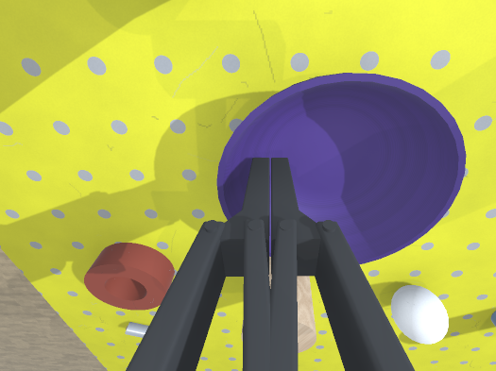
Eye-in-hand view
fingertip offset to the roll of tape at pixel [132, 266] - Left by 10cm / down by 8cm / forward by 0cm.
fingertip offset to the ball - Right by 11cm / down by 12cm / back by 1cm.
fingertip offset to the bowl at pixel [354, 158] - Right by 5cm / up by 0cm / forward by 1cm.
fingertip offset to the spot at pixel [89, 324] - Left by 19cm / down by 21cm / forward by 2cm.
